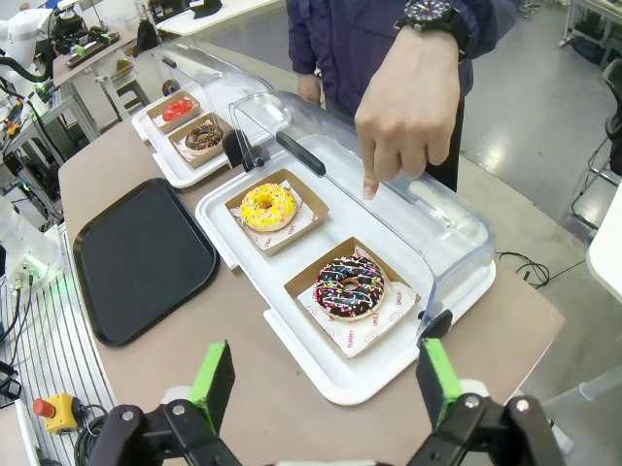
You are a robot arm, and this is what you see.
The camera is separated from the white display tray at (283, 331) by 46.3 centimeters.
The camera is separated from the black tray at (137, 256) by 63.1 centimeters.
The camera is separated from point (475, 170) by 152.9 centimeters.
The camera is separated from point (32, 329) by 70.3 centimeters.
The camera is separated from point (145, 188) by 73.6 centimeters.
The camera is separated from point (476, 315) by 41.7 centimeters.
